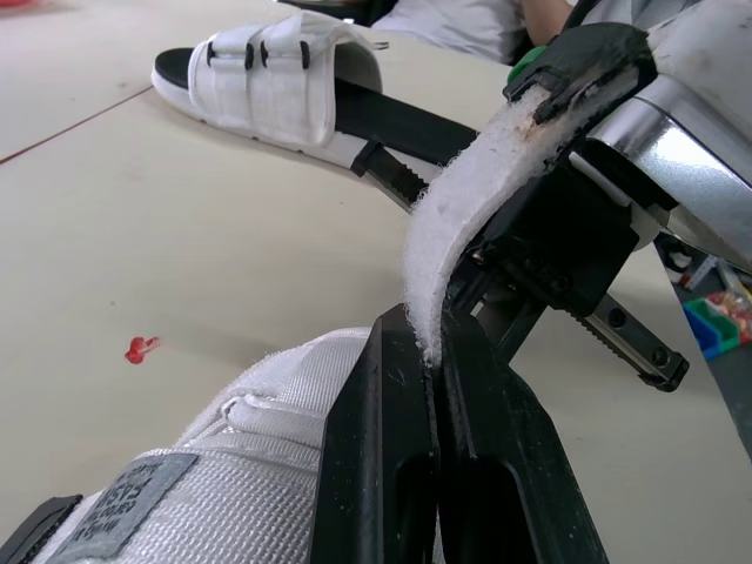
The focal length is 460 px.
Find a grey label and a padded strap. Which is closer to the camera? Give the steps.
Grey label: at (123, 505), depth ≈ 8.3 cm
Padded strap: at (260, 79), depth ≈ 29.5 cm
Comparison: 8.3 < 29.5
Closer to the camera: grey label
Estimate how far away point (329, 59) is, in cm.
28.5
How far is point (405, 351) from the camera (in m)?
0.072
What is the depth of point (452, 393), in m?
0.066
